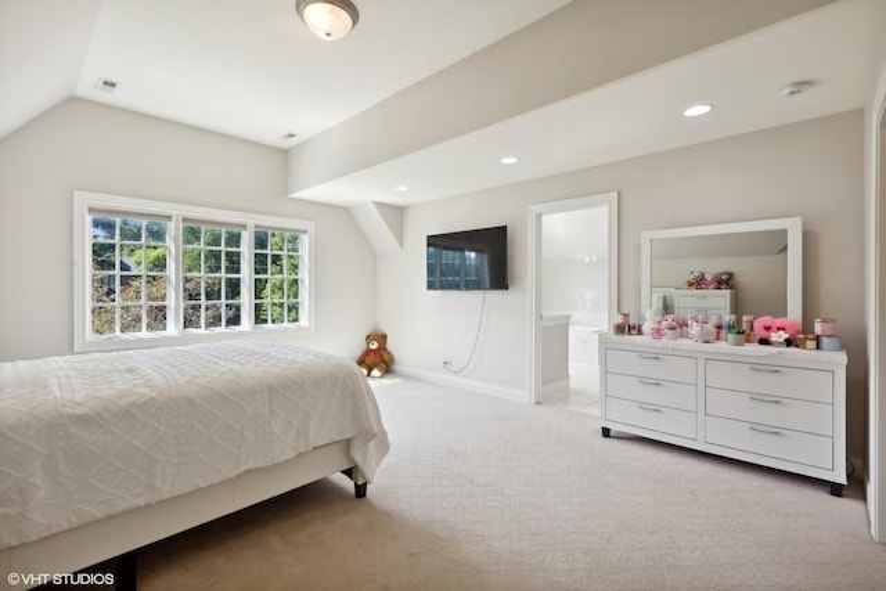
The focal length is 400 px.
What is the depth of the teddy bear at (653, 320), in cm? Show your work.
Opposite edges: (656, 308), (648, 335)
True size ≈ 22.0 cm
Apparent size = √((656 − 648)² + (335 − 308)²) = 28 px
Depth = focal length × true size ÷ apparent size = 400 × 22.0 ÷ 28 = 314.3 cm
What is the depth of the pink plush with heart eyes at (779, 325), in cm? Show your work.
Opposite edges: (753, 328), (800, 328)
True size ≈ 30.7 cm
Apparent size = 800 − 753 = 47 px
Depth = focal length × true size ÷ apparent size = 400 × 30.7 ÷ 47 = 261.3 cm
